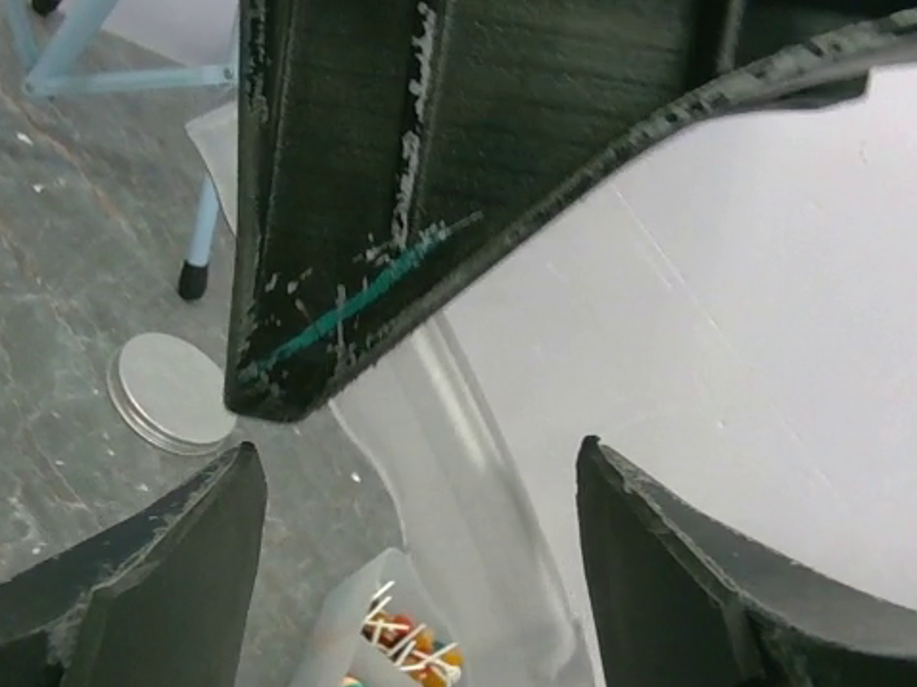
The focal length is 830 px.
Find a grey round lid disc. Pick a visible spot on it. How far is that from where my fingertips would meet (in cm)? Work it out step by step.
Where the fingertips would meet: pixel (419, 461), depth ≈ 15.0 cm
Grey round lid disc: pixel (171, 394), depth ≈ 49.5 cm
Forward = object depth − fingertip depth = 49.5 − 15.0 = 34.5 cm
Right of the fingertips ≈ -15.1 cm
Down from the fingertips ≈ -0.1 cm
Straight-line distance = √(forward² + right² + down²) = √(34.5² + (-15.1)² + (-0.1)²) = 37.7 cm
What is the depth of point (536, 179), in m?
0.116
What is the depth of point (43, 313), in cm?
47.5
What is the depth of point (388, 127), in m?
0.115
